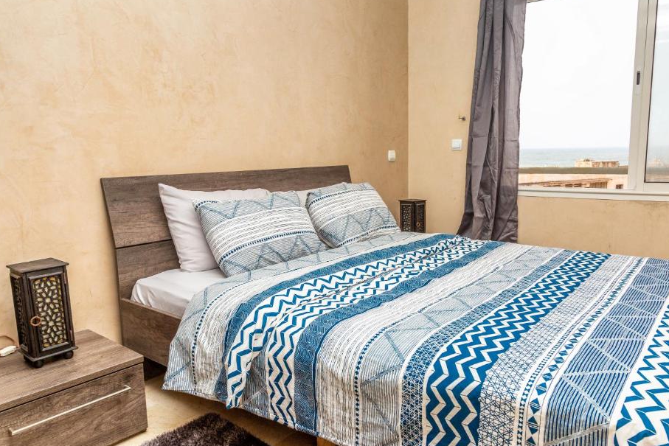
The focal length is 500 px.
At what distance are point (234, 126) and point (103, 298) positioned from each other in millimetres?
1160

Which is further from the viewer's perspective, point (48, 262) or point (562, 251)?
point (562, 251)

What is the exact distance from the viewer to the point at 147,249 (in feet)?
8.03

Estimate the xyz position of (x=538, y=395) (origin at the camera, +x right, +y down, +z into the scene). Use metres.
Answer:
(0.49, 0.42, 1.20)

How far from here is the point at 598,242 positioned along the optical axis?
3.48 meters

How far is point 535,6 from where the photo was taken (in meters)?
3.67

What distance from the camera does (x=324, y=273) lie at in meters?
2.16

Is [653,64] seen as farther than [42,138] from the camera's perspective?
Yes

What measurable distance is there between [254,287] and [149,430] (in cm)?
69

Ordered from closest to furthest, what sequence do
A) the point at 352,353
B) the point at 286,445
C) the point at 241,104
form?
the point at 352,353 < the point at 286,445 < the point at 241,104

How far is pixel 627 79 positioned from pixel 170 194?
2.96 meters

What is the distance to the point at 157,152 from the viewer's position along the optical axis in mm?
2549

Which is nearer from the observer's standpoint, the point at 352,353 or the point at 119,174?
the point at 352,353

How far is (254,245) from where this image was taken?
2353 mm

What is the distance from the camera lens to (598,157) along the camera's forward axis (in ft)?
11.5

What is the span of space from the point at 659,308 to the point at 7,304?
246 cm

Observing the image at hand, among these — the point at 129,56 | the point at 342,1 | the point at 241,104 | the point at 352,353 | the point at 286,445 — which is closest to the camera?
the point at 352,353

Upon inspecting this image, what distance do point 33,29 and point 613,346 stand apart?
7.87 feet

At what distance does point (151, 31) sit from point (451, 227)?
105 inches

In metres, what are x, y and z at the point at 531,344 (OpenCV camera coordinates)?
(0.56, 0.35, 1.42)

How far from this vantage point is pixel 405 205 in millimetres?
3886

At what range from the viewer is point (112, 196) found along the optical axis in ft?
7.68

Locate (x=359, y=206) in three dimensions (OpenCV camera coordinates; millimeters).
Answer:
(149, -95, 2970)
